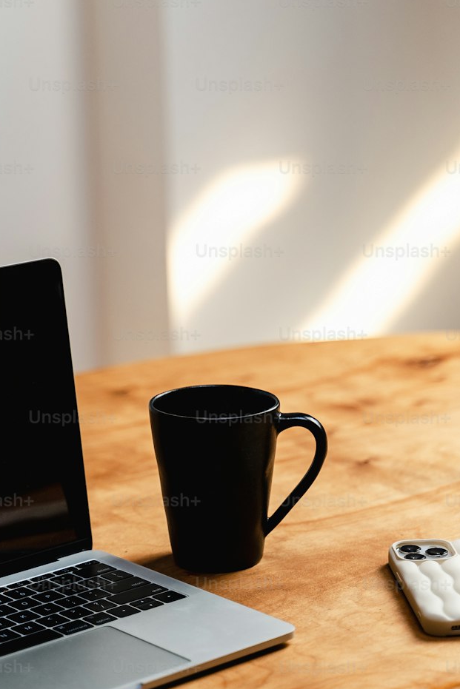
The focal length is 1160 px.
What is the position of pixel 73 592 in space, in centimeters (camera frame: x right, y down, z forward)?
(-11, 17, 80)

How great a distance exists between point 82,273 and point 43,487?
6.23 feet

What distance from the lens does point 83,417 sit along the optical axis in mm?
1262

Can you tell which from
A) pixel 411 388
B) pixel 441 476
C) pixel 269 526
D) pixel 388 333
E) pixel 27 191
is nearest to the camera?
pixel 269 526

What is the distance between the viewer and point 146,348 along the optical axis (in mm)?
2755

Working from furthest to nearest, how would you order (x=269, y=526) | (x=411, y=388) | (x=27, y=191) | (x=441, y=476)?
1. (x=27, y=191)
2. (x=411, y=388)
3. (x=441, y=476)
4. (x=269, y=526)

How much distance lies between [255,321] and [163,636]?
2113 millimetres

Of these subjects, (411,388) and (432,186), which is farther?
(432,186)

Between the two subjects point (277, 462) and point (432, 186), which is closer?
point (277, 462)

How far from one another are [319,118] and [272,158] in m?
0.17

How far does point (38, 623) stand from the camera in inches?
29.6

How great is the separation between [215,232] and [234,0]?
0.53 meters

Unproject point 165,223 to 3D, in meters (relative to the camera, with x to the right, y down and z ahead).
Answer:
(-0.15, -0.27, 2.63)

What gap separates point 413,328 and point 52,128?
113 cm

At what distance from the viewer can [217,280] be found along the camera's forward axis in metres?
2.75

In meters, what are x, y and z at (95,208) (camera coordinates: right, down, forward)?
(-0.31, -0.32, 2.75)

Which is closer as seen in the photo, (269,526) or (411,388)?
(269,526)

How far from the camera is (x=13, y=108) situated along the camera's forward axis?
2571mm

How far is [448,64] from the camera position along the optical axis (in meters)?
3.03

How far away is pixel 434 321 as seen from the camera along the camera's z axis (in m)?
3.17

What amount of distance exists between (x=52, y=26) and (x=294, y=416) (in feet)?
6.38

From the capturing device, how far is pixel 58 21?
2611 mm

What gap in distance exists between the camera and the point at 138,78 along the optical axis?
264 cm
